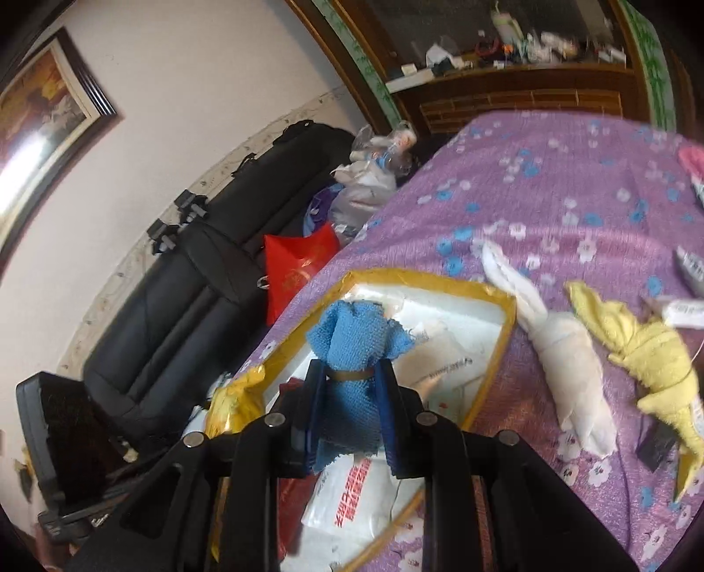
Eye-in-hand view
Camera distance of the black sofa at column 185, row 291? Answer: About 90.6 cm.
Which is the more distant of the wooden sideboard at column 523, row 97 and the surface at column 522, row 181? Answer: That would be the wooden sideboard at column 523, row 97.
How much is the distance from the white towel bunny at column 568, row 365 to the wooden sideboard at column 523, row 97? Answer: Approximately 111.2 cm.
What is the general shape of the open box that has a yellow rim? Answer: Roughly rectangular
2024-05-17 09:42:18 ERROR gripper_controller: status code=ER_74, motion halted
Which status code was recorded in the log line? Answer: The recorded status code was ER_74.
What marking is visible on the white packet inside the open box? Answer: The white packet bears a line of red printed characters.
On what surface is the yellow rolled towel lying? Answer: It is lying on a surface covered with a purple floral cloth.
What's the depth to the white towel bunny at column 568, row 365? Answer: Maybe 12.5 cm.
